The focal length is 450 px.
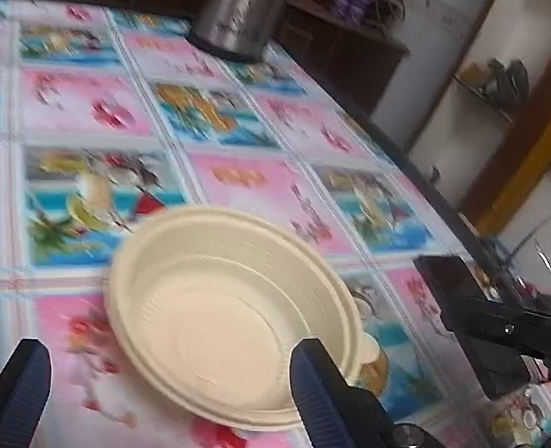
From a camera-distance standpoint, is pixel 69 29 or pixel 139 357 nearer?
pixel 139 357

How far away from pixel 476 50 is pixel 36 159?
4.643ft

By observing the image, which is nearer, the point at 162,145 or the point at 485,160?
the point at 162,145

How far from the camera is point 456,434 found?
291 millimetres

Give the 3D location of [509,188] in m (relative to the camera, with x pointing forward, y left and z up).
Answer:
(1.335, -0.782, 0.115)

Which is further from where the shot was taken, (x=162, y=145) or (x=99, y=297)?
(x=162, y=145)

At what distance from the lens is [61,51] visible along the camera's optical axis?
18.28 inches

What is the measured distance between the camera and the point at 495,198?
137.5 centimetres

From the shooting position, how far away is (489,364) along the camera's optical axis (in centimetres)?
35.9

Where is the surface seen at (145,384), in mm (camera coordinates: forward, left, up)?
(221, 67, -86)

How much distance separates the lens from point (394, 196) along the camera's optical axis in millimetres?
526

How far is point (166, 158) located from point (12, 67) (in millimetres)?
210

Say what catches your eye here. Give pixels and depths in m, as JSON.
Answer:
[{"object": "bench", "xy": [100, 101], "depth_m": 0.411}]

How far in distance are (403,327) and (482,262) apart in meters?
0.216

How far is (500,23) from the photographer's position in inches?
50.86

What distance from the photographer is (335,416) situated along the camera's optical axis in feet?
0.283

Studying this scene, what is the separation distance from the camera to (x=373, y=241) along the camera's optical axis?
17.00 inches

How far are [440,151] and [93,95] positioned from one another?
55.30 inches
